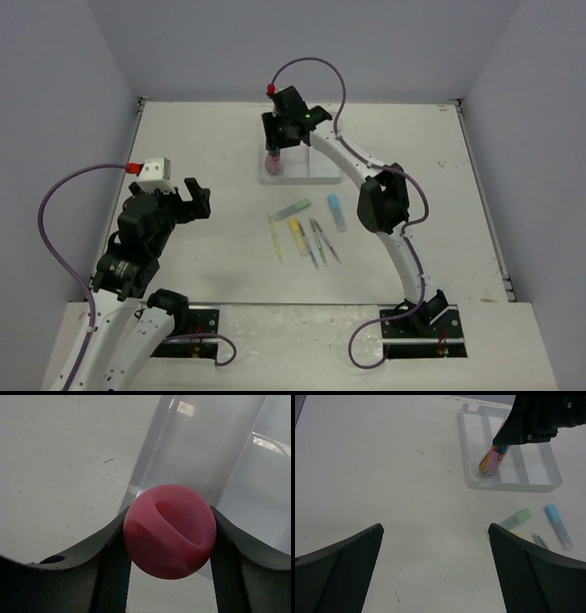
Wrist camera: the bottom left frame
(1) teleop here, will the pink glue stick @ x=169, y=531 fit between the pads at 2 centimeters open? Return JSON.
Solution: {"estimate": false}
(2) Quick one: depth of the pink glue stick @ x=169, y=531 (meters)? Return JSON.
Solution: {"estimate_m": 0.104}
